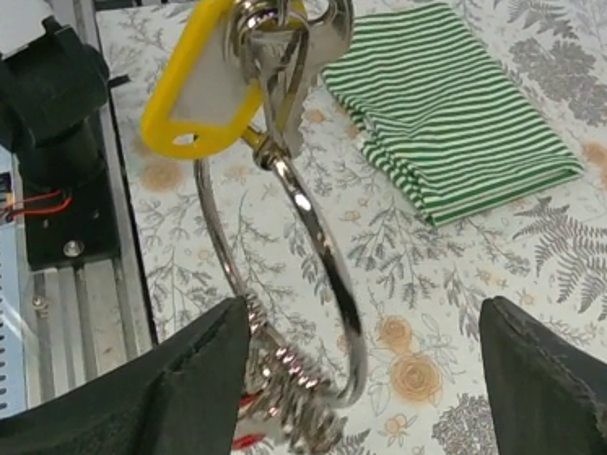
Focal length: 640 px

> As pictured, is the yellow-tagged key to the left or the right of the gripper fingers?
left
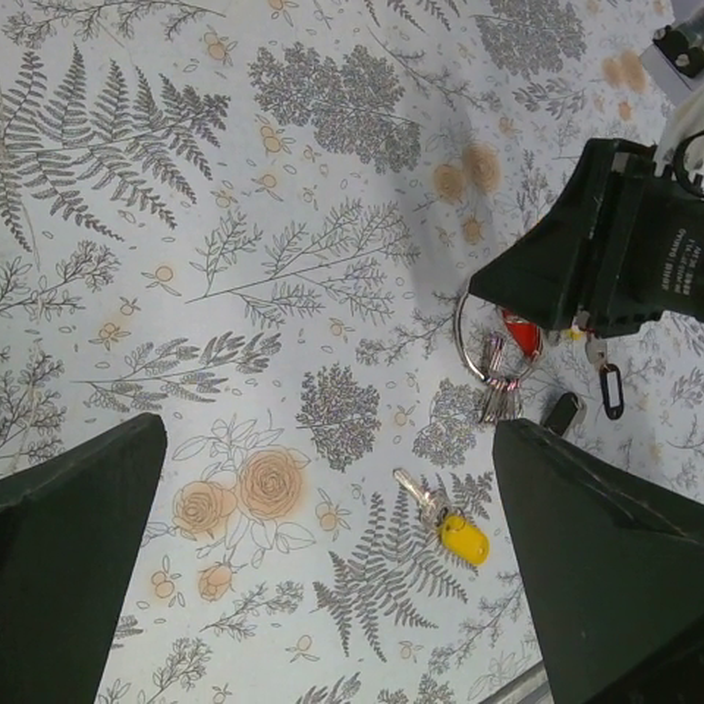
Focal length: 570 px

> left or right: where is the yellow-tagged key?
right
